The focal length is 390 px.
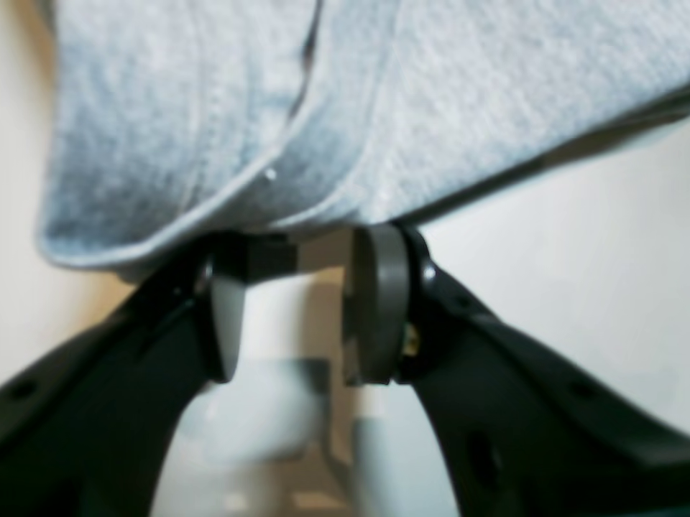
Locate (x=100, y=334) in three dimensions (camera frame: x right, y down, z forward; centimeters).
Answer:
(-4.4, 1.4, 6.5)

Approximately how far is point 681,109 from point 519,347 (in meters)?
0.124

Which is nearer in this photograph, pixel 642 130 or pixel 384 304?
pixel 384 304

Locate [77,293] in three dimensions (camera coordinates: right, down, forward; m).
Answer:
(-0.081, 0.011, 0.111)

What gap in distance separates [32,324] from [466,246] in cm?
13.9

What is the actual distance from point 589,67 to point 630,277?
2.74 inches

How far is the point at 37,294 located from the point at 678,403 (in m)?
0.213

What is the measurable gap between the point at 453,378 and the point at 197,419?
0.085m

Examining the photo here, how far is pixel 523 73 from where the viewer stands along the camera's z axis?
123mm

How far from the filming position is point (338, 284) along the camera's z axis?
0.412ft

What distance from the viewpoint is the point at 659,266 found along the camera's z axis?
0.140m

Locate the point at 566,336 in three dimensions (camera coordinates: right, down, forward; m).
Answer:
(0.074, 0.026, 0.138)

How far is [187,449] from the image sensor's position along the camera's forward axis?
0.122 meters

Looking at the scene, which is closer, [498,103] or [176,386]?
[176,386]

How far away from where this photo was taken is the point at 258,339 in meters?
0.124

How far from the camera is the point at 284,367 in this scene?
0.410 feet

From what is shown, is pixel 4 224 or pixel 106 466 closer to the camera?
pixel 106 466

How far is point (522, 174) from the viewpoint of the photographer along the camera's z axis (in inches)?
5.37

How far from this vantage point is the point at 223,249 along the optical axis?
94 mm

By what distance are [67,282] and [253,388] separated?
2.60 inches

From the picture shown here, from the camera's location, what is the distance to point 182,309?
3.13 inches
